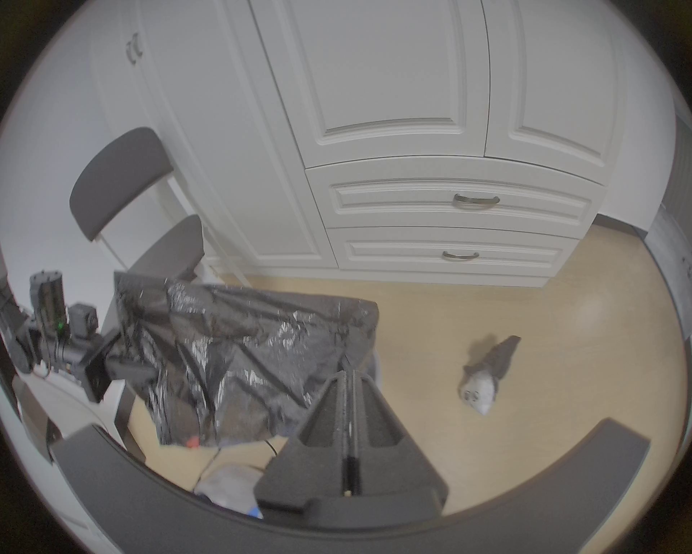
**Question:** If I'm looking through this camera, how far away is the spot at <417, 137>?
[1] 30cm
[2] 20cm
**Answer:** 1

**Question:** Which one is closer to the lens, the spot at <187, 272> or the spot at <332, 215>, in this image?
[1] the spot at <187, 272>
[2] the spot at <332, 215>
**Answer:** 1

**Question:** What is the distance between the camera and the spot at <447, 298>?
[1] 60cm
[2] 96cm
**Answer:** 1

**Question:** Looking at this photo, what's the depth of the spot at <368, 129>?
[1] 91cm
[2] 53cm
[3] 31cm
[4] 18cm
**Answer:** 3

**Question:** Estimate the distance from the camera to the spot at <316, 211>.
[1] 50cm
[2] 26cm
[3] 183cm
[4] 95cm
**Answer:** 1

**Question:** Estimate the distance from the camera to the spot at <468, 310>.
[1] 55cm
[2] 82cm
[3] 37cm
[4] 122cm
**Answer:** 1

**Question:** Judging from the image, how far is the spot at <332, 215> from the spot at <447, 298>?
[1] 47cm
[2] 28cm
[3] 78cm
**Answer:** 1

